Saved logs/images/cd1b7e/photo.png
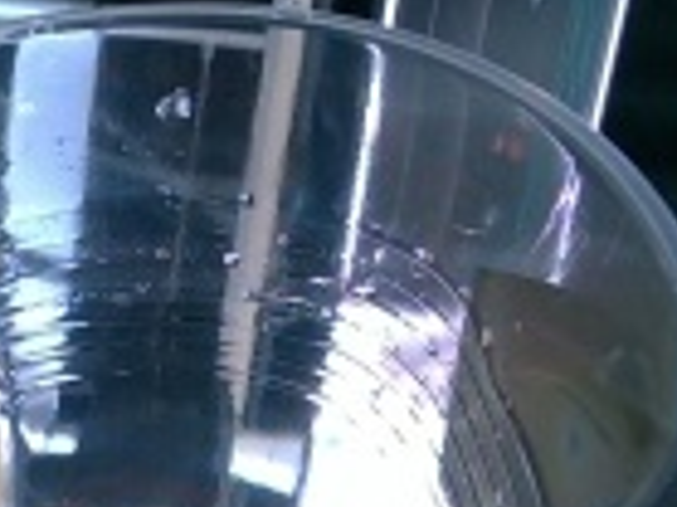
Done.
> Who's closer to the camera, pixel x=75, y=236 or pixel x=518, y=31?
pixel x=75, y=236
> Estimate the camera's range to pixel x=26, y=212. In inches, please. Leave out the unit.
4.6
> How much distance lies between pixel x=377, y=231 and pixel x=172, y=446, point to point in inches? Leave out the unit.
1.7
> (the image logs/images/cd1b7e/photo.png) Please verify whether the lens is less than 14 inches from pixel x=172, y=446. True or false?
true
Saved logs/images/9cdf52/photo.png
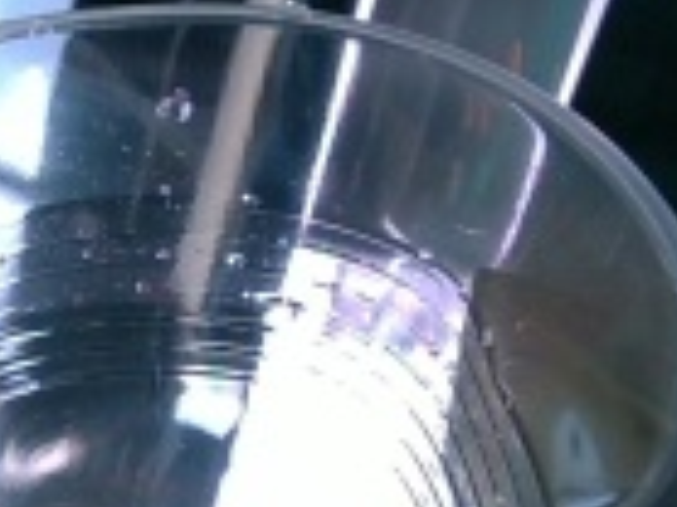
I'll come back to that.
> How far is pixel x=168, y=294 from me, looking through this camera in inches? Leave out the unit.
5.3
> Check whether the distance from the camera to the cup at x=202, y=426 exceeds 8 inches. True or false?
false
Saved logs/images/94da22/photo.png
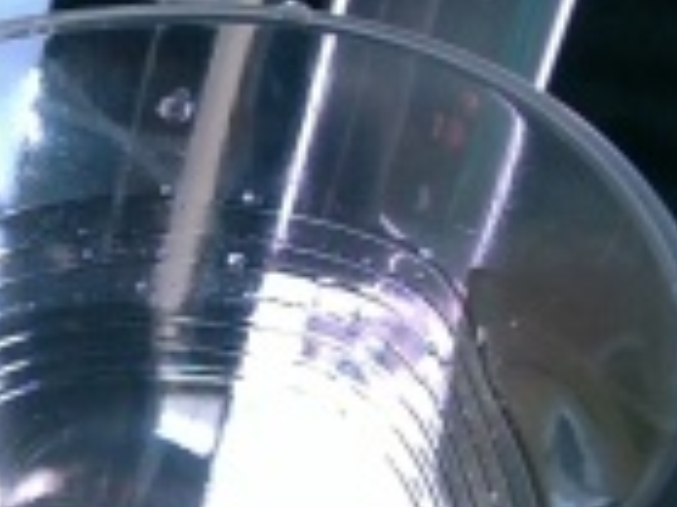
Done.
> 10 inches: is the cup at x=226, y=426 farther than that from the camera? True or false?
false
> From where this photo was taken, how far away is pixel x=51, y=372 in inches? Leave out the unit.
5.1
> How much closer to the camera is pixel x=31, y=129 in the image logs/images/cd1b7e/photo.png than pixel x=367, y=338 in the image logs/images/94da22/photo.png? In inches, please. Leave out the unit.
0.9
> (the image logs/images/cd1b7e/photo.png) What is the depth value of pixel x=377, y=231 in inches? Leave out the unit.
4.9
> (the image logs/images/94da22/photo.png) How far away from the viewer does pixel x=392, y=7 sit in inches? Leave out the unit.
71.8
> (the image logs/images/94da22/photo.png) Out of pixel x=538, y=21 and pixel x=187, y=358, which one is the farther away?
pixel x=538, y=21
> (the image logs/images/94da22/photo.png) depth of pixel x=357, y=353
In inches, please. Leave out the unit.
5.3
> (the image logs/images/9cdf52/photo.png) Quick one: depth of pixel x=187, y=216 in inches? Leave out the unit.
5.1
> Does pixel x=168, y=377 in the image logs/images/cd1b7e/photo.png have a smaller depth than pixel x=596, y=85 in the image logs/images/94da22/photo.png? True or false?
true
